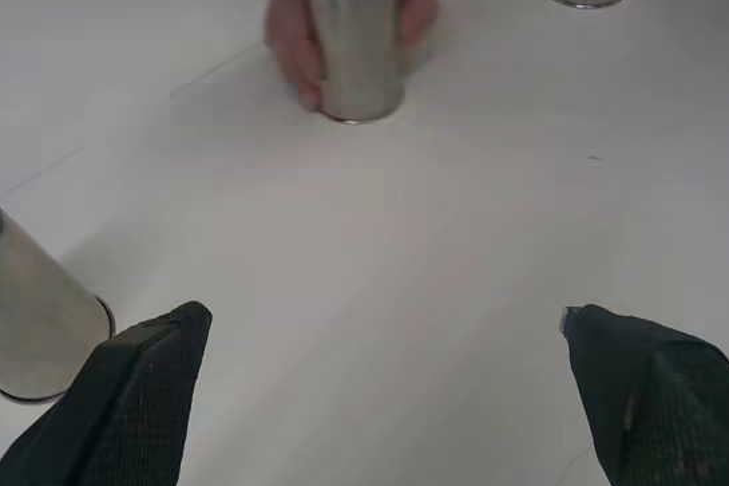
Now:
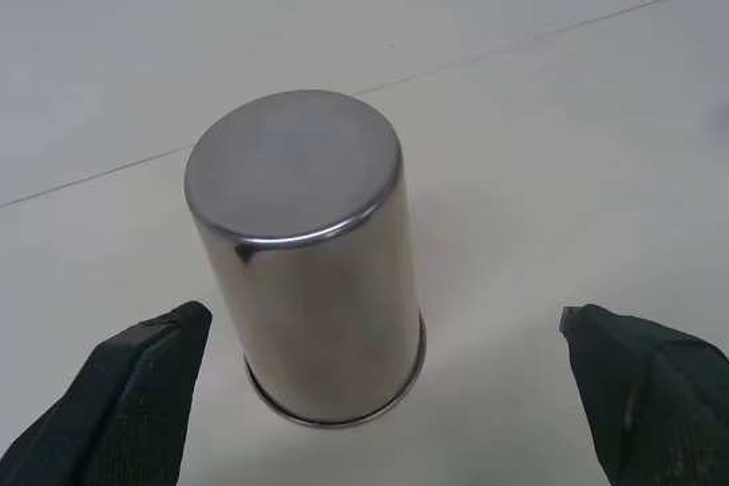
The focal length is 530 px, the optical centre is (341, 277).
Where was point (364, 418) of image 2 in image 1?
hidden
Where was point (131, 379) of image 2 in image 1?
on the gripper
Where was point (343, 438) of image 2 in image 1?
hidden
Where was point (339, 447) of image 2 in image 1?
hidden
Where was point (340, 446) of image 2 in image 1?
hidden
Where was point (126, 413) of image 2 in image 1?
on the gripper
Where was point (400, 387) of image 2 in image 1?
hidden
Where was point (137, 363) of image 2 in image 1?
on the gripper
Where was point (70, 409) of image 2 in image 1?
on the gripper
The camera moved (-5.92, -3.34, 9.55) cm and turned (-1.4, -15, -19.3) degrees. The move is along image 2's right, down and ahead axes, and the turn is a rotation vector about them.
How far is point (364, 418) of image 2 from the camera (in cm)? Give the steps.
Match in image 1: hidden, so can't triangulate
Estimated depth ≈ 15.6 cm
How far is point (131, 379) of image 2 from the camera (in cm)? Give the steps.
Match in image 1: it moves with the camera, so can't triangulate
Estimated depth ≈ 6.9 cm
